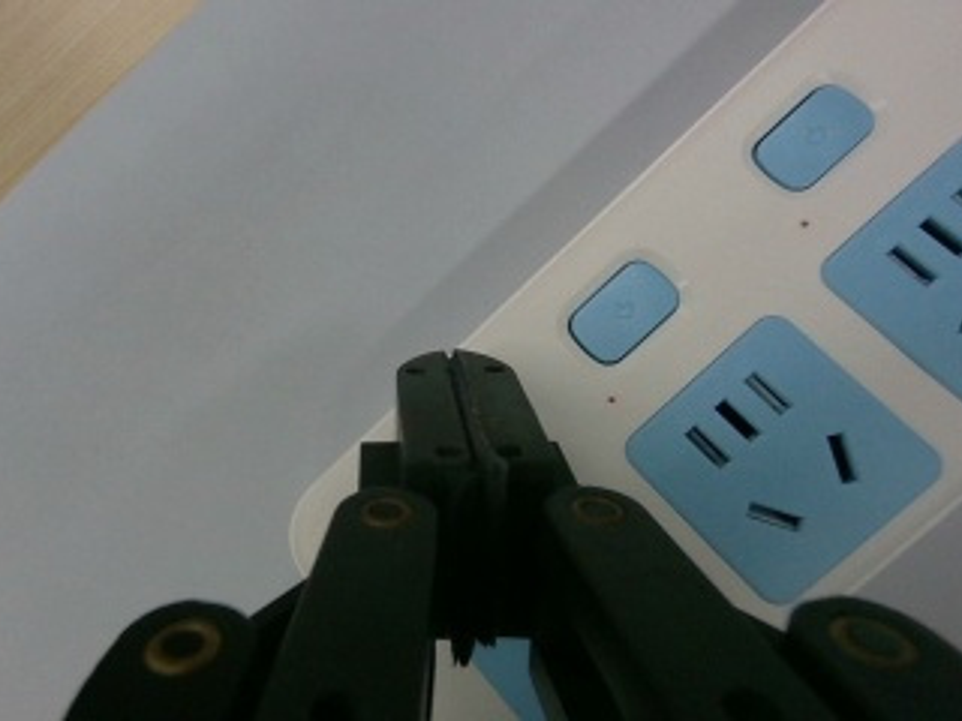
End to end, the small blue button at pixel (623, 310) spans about 18 mm.
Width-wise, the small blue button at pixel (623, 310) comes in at 11 mm.
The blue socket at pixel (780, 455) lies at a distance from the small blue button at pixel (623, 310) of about 33 mm.
